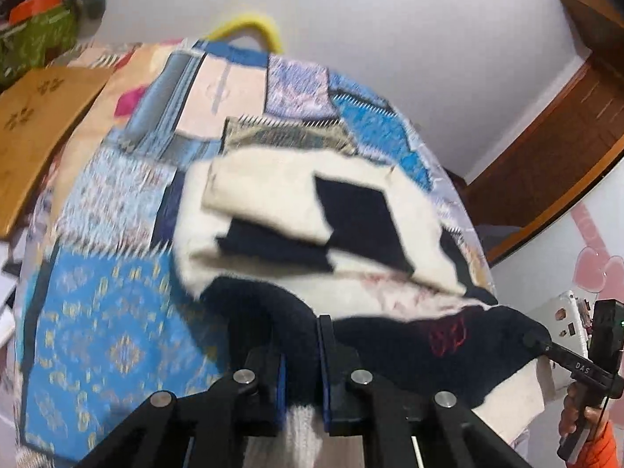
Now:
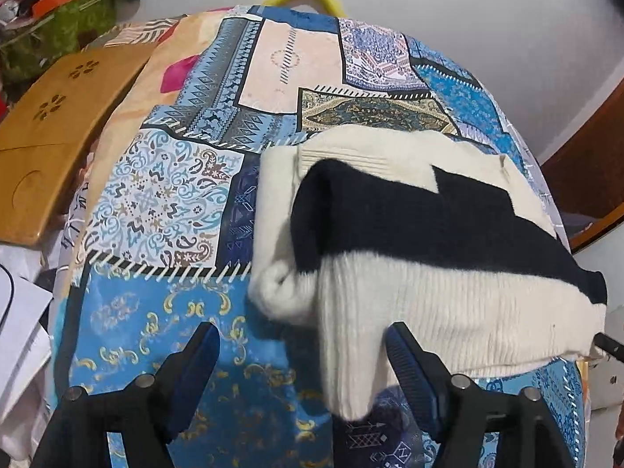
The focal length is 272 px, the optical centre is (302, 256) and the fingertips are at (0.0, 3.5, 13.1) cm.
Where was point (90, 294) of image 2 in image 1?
[58, 265]
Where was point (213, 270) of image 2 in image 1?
[148, 247]
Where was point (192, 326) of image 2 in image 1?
[132, 286]
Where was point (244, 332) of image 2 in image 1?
[168, 288]
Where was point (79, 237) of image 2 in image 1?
[52, 222]
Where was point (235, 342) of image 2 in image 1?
[161, 295]
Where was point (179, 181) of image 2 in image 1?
[127, 186]
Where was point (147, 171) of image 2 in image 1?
[104, 177]
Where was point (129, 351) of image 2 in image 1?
[85, 305]
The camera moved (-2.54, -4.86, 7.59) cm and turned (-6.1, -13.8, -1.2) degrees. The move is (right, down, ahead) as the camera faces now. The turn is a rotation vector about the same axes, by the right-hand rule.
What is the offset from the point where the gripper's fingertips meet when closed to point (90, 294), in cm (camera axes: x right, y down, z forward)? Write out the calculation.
Same point in image 1: (58, 265)
Lens distortion: too large to triangulate
Estimated depth ≈ 15.9 cm
Right of the camera ≈ -16.1 cm
Down from the camera ≈ 2.9 cm
Offset = (right, down, depth) - fingertips = (-16.1, 2.9, 15.9) - (0.0, 3.5, 13.1) = (-16.1, -0.6, 2.8) cm
Between the fingers? no
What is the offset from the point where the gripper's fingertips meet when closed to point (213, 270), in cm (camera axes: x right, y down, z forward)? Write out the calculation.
Same point in image 1: (148, 247)
Lens distortion: noticeable, but triangulation still works here
With the camera's turn undone = (148, 247) rotated by (6.1, 13.8, 1.2) degrees = (225, 218)
Parallax in y = 218 - 270 = -52 px
Pixels from centre = 218 - 256 = -38 px
Depth = (focal length * move down - pixels from centre * move ahead) / parallax = (272 * (-4.86) - (-38) * 7.59) / (-52) = (-1321.92 - (-288.42)) / (-52) = -1033.5 / (-52) = 19.9 cm
Right of the camera ≈ -6.8 cm
Down from the camera ≈ 1.0 cm
Offset = (right, down, depth) - fingertips = (-6.8, 1.0, 19.9) - (0.0, 3.5, 13.1) = (-6.8, -2.5, 6.8) cm
Between the fingers? no
